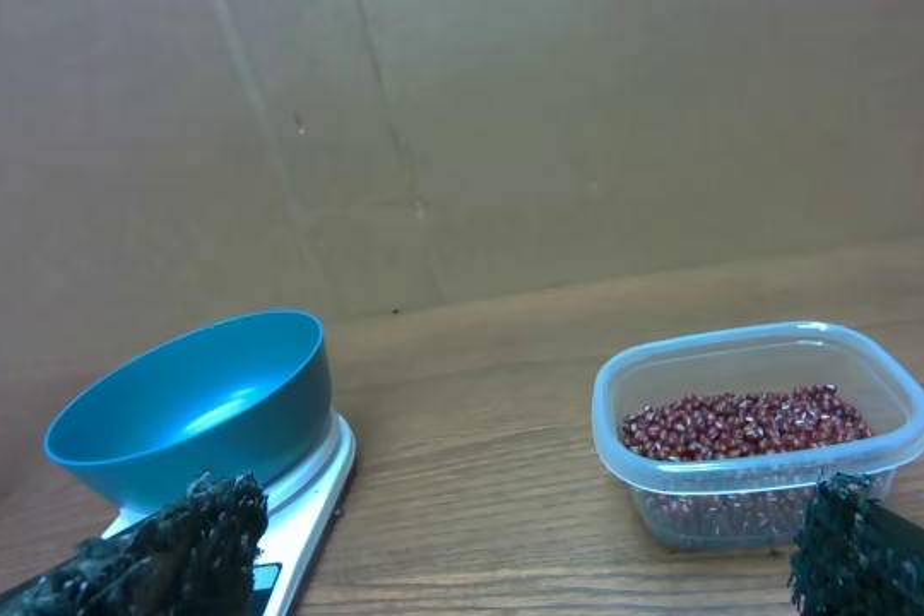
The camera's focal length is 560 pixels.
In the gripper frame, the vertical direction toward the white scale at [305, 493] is down.
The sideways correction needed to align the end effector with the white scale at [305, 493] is 151 mm left.
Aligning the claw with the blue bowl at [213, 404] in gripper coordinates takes 253 mm left and 176 mm down.
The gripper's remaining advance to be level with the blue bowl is 283 mm.
